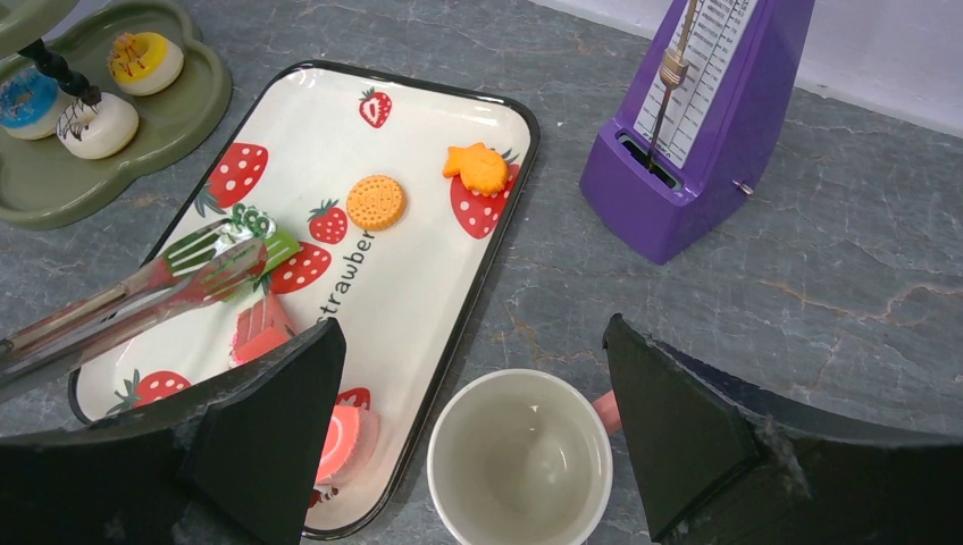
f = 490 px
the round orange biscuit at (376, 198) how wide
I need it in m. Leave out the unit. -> 0.047
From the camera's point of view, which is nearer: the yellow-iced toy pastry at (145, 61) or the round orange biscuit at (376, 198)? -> round orange biscuit
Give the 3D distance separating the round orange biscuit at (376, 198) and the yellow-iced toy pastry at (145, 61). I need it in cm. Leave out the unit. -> 28.9
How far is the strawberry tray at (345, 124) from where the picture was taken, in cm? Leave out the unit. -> 44.1
